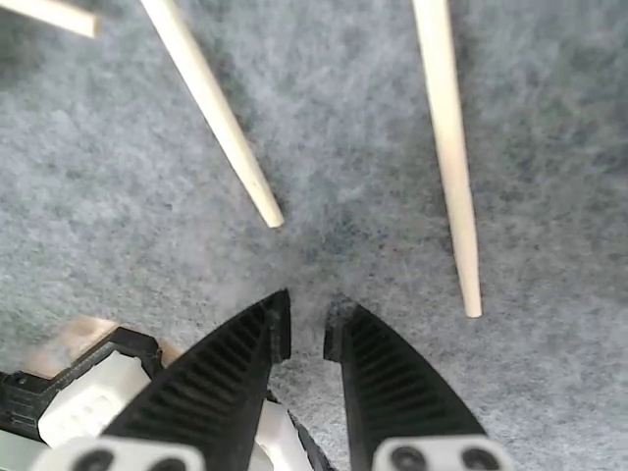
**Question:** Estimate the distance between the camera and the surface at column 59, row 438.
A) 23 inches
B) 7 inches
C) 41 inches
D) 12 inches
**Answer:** B)

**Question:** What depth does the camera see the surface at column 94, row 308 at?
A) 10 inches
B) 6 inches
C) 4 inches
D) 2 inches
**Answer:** B)

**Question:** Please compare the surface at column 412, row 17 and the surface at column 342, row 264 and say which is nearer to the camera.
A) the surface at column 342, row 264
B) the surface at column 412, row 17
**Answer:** B)

